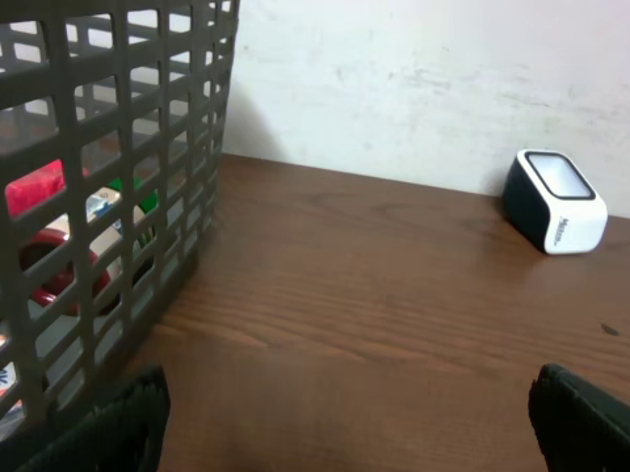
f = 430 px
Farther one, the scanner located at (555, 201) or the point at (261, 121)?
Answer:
point at (261, 121)
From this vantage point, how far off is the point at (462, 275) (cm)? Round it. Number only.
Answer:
43
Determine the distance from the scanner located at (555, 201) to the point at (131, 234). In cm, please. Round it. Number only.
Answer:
44
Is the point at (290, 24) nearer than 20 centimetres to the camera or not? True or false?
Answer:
false
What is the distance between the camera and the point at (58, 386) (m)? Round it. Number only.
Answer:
0.20
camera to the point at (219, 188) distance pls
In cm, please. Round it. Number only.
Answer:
53
